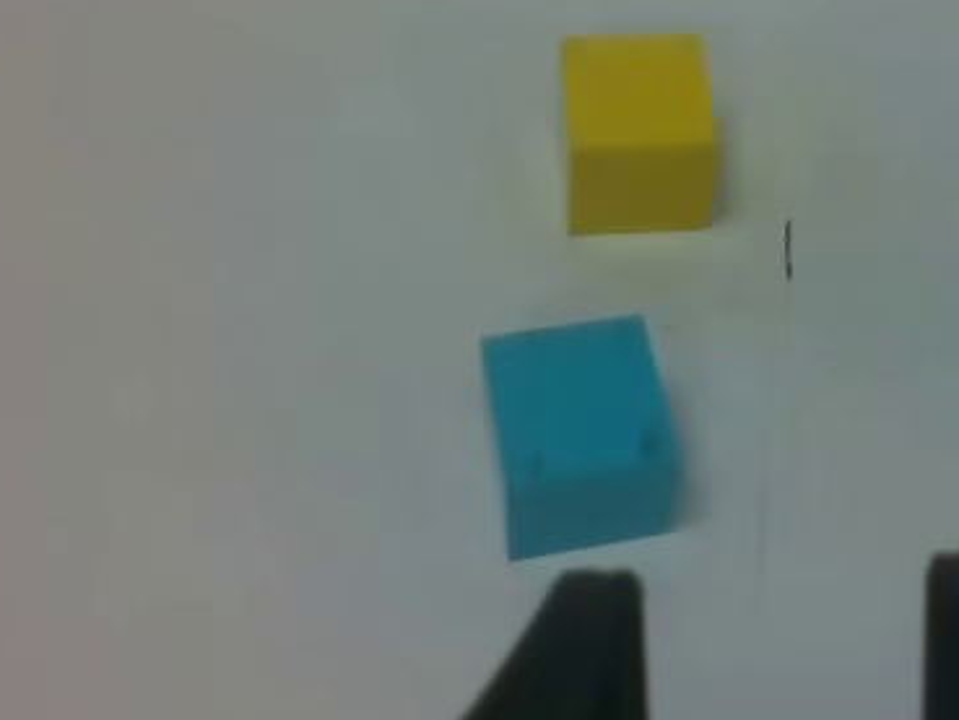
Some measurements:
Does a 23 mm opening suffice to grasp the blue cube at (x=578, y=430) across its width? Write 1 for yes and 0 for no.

0

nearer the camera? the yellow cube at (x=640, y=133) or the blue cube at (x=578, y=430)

blue cube

